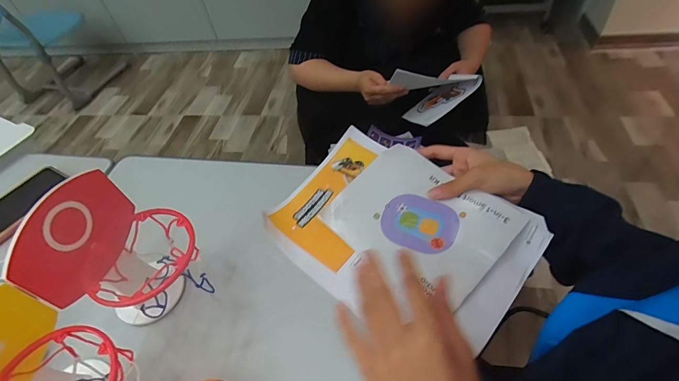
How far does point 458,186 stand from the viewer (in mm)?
442

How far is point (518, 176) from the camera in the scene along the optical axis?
1.368 ft

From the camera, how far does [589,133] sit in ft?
4.033

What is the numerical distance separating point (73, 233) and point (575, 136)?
1.395 metres

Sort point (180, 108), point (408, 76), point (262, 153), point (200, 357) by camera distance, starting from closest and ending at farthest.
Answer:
point (200, 357) < point (408, 76) < point (262, 153) < point (180, 108)

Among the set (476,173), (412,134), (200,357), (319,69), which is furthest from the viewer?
(412,134)

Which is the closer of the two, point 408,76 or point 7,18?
point 408,76

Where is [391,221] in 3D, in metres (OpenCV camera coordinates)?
(0.065, 0.038, 0.445)

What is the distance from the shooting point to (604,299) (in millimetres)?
314

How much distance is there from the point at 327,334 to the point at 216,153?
46.79 inches

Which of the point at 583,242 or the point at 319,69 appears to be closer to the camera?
the point at 583,242

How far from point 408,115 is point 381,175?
527 mm

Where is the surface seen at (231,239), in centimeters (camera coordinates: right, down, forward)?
(-13.8, 6.3, 45.8)

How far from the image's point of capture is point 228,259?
1.459 ft

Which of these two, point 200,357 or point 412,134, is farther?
point 412,134

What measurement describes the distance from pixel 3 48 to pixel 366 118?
5.839ft

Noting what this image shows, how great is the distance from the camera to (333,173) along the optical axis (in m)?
0.518

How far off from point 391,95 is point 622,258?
60.3cm

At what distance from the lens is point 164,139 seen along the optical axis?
1646 millimetres

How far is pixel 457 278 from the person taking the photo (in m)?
0.387

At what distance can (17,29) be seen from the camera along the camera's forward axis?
1.576m

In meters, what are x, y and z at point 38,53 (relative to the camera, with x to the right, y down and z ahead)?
(-1.381, -0.631, 1.645)

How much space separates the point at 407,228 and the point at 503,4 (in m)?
1.675
